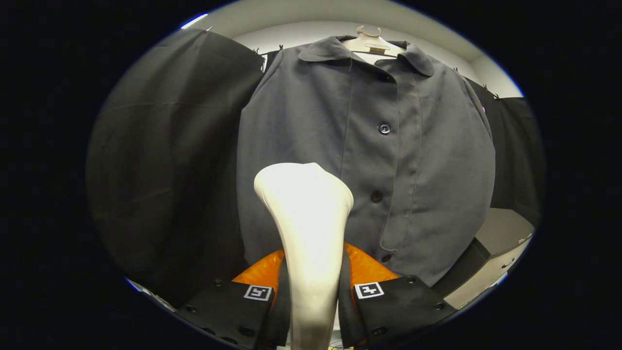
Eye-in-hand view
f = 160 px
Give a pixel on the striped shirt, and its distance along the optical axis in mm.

No striped shirt in view, so I can't say.

how far away is the white garment steamer from the camera in this shot
(in mm) Roughly is fine.

115 millimetres

distance camera the spot at pixel x=191, y=109
(in mm) Roughly is fine.

473 millimetres

Locate a dark grey buttoned shirt with one point.

x=418, y=160

